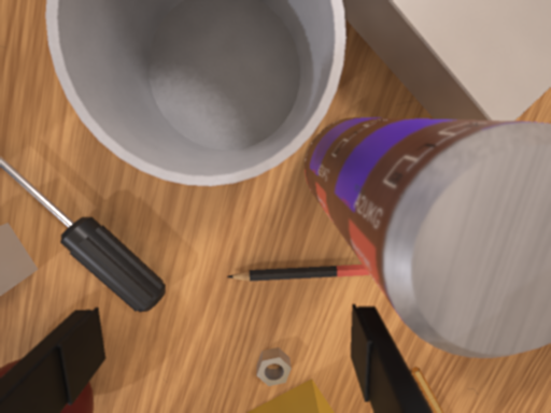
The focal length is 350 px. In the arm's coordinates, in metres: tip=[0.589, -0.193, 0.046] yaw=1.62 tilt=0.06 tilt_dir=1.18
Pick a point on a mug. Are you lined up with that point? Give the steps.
Mug: pixel (199, 80)
Where the gripper would land: (240, 232)
Gap right in the image ~ -0.018 m
Gap up in the image ~ 0.084 m
Image right, in the arm's axes = (cos(yaw), sin(yaw)) = (cos(1.62), sin(1.62)) = (-0.049, 0.999)
Image up, in the arm's axes = (-sin(yaw), cos(yaw)) = (-0.999, -0.049)
Move = gap right * image right + gap up * image up = -0.018 * (-0.049, 0.999) + 0.084 * (-0.999, -0.049) = (-0.083, -0.022) m
Goal = tip + move = (0.589, -0.193) + (-0.083, -0.022) = (0.506, -0.215) m
Distance to move = sqrt((-0.083)**2 + (-0.022)**2) = 0.086 m
Lined up (within 0.02 m)? 0.086 >= 0.02, so no
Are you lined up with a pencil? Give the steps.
Pencil: pixel (301, 272)
Where the gripper would land: (240, 232)
Gap right in the image ~ 0.035 m
Gap up in the image ~ -0.024 m
Image right, in the arm's axes = (cos(yaw), sin(yaw)) = (cos(1.62), sin(1.62)) = (-0.049, 0.999)
Image up, in the arm's axes = (-sin(yaw), cos(yaw)) = (-0.999, -0.049)
Move = gap right * image right + gap up * image up = 0.035 * (-0.049, 0.999) + (-0.024) * (-0.999, -0.049) = (0.022, 0.036) m
Goal = tip + move = (0.589, -0.193) + (0.022, 0.036) = (0.611, -0.157) m
Distance to move = sqrt(0.022**2 + 0.036**2) = 0.042 m
Lined up (within 0.02 m)? 0.042 >= 0.02, so no
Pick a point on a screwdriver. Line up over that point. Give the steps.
Screwdriver: pixel (102, 253)
Where the gripper would land: (240, 232)
Gap right in the image ~ -0.071 m
Gap up in the image ~ -0.003 m
Image right, in the arm's axes = (cos(yaw), sin(yaw)) = (cos(1.62), sin(1.62)) = (-0.049, 0.999)
Image up, in the arm's axes = (-sin(yaw), cos(yaw)) = (-0.999, -0.049)
Move = gap right * image right + gap up * image up = -0.071 * (-0.049, 0.999) + (-0.003) * (-0.999, -0.049) = (0.006, -0.071) m
Goal = tip + move = (0.589, -0.193) + (0.006, -0.071) = (0.595, -0.264) m
Distance to move = sqrt(0.006**2 + (-0.071)**2) = 0.071 m
Already lined up (within 0.02 m)? 0.071 >= 0.02, so no
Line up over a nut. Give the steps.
Nut: pixel (277, 372)
Where the gripper would land: (240, 232)
Gap right in the image ~ 0.019 m
Gap up in the image ~ -0.095 m
Image right, in the arm's axes = (cos(yaw), sin(yaw)) = (cos(1.62), sin(1.62)) = (-0.049, 0.999)
Image up, in the arm's axes = (-sin(yaw), cos(yaw)) = (-0.999, -0.049)
Move = gap right * image right + gap up * image up = 0.019 * (-0.049, 0.999) + (-0.095) * (-0.999, -0.049) = (0.094, 0.024) m
Goal = tip + move = (0.589, -0.193) + (0.094, 0.024) = (0.683, -0.169) m
Distance to move = sqrt(0.094**2 + 0.024**2) = 0.097 m
Already lined up (within 0.02 m)? 0.097 >= 0.02, so no
